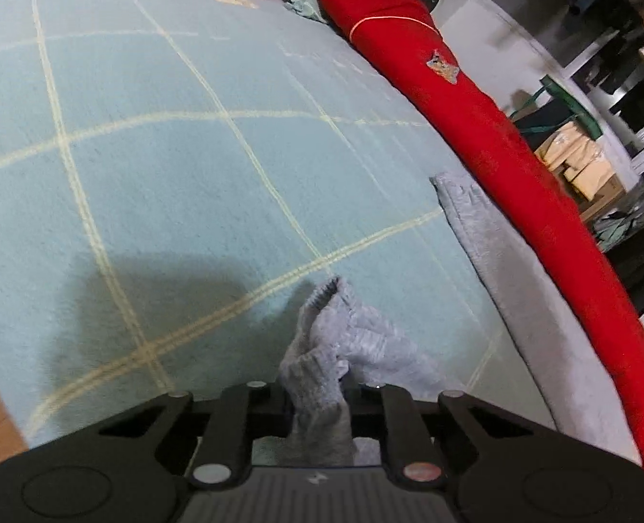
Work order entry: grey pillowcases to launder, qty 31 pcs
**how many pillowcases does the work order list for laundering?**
The work order lists 31 pcs.

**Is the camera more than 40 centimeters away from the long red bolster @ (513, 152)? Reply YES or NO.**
YES

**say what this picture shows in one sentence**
A black gripper has hold of some bunched grey fabric over a light blue surface with pale yellow lines, with a long red fabric item along the right side.

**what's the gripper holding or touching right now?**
A bunched-up piece of grey cloth.

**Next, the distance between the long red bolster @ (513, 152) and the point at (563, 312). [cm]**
35.2 centimeters

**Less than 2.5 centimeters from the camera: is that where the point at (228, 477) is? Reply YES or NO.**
NO

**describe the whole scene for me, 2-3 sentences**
A black two-jaw gripper at the bottom of the view is pinching grey fabric over a pale blue cloth surface with a yellow line grid. A long red fabric item runs down the right side, with more grey fabric next to it. Past the red item there's a cluttered area with a pale floor and assorted items at the top right.

